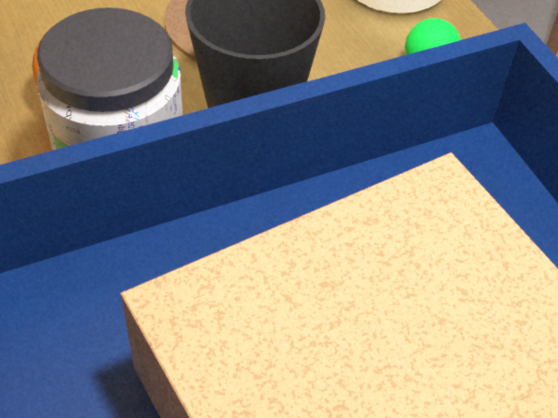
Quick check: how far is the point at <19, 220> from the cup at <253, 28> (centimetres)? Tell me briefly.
I get 20.7 cm.
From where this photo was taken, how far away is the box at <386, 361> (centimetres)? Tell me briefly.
It's about 39.2 cm away.
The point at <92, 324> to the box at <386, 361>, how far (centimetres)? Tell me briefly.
My estimate is 17.9 cm.
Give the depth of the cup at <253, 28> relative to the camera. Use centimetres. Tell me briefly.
The depth is 58.7 cm.
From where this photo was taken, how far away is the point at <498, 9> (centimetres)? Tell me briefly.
The depth is 207.8 cm.
